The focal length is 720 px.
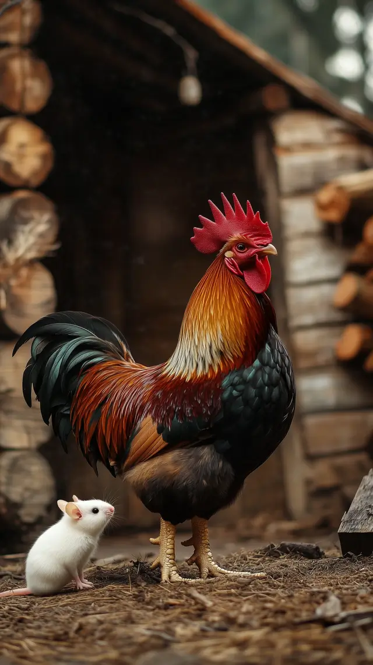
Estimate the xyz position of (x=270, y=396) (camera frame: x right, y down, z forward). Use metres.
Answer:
(0.37, 0.28, 3.16)

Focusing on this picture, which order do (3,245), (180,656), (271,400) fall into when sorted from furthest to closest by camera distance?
(3,245) > (271,400) > (180,656)

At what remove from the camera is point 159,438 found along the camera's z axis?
3.26 meters

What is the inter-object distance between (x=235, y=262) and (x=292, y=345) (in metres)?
2.66

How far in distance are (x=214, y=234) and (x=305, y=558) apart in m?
1.83

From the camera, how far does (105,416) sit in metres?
3.59

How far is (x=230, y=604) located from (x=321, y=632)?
1.81 ft

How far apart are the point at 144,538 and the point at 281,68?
4.13m

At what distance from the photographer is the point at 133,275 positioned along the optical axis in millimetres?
7035

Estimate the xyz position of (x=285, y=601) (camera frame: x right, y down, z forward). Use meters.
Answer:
(0.37, 1.00, 2.66)

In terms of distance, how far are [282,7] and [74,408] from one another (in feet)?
43.8

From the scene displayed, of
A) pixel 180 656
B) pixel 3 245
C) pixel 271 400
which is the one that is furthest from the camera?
pixel 3 245

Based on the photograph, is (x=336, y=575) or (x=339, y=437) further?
(x=339, y=437)

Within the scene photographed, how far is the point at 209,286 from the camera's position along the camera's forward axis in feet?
11.2

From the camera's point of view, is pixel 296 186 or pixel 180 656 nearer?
pixel 180 656

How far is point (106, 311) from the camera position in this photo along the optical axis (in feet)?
22.5

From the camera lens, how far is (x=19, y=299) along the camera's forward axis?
5.22m

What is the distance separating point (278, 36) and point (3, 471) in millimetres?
12038

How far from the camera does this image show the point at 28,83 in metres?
5.32

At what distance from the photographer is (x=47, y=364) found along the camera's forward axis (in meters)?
3.71

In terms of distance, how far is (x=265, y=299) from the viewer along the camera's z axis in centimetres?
338

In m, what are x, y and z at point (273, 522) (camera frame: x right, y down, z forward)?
(0.74, 1.64, 6.19)

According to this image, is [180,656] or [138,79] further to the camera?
[138,79]
